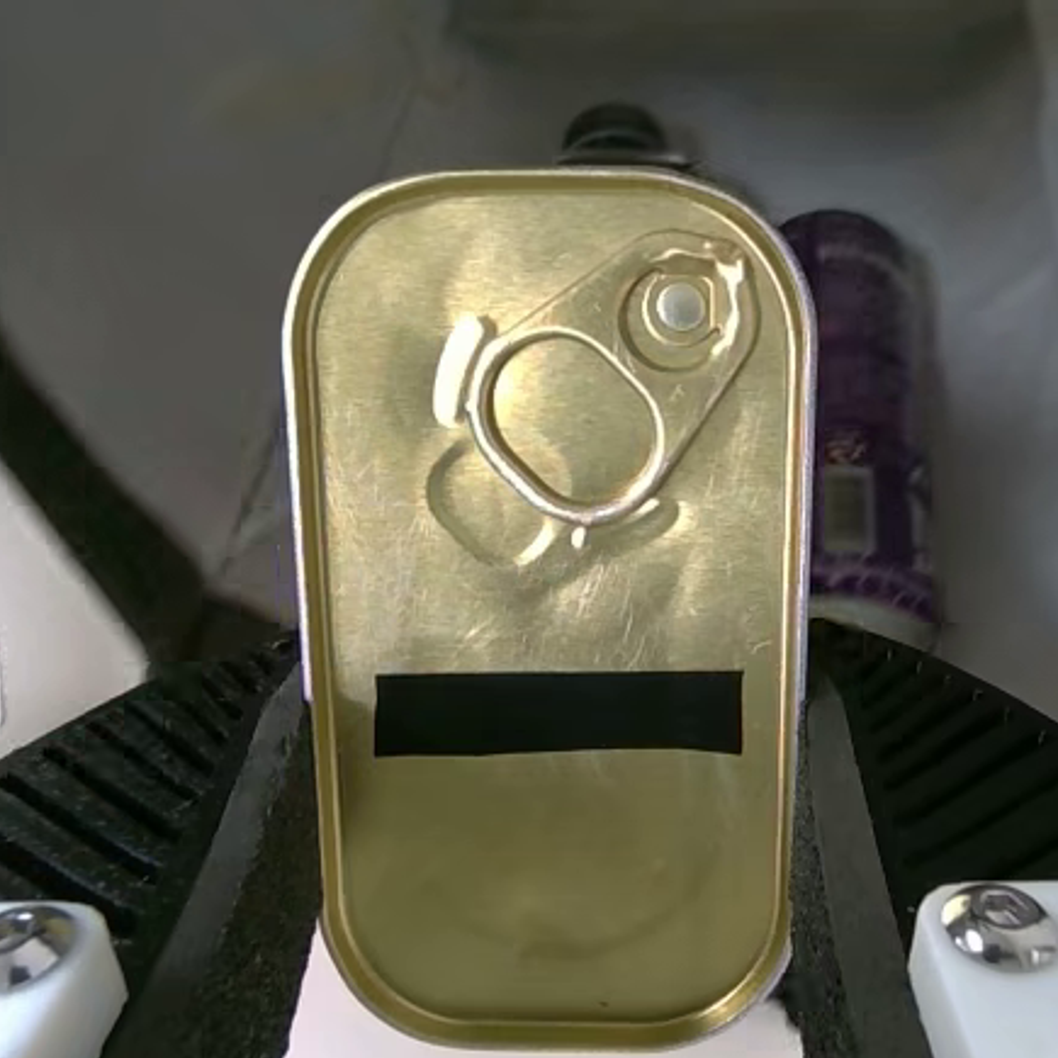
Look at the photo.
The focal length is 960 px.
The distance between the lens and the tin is 0.103m.
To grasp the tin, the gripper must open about 0.051m.
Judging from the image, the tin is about 0.092m long.
